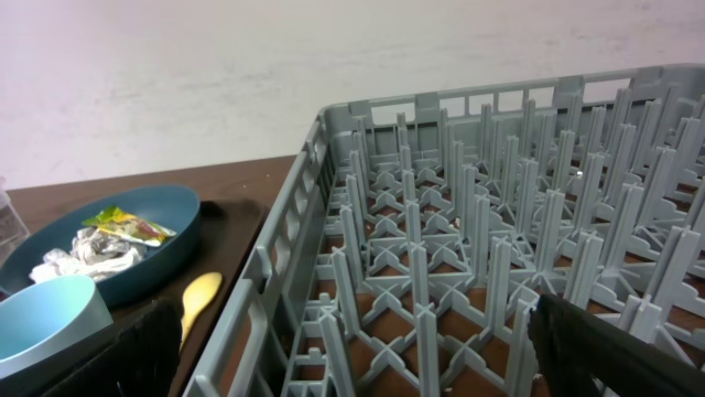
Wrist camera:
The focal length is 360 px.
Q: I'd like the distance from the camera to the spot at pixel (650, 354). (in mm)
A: 62 mm
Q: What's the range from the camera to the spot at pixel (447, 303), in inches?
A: 11.4 in
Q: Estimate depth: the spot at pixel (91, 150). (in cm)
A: 63.8 cm
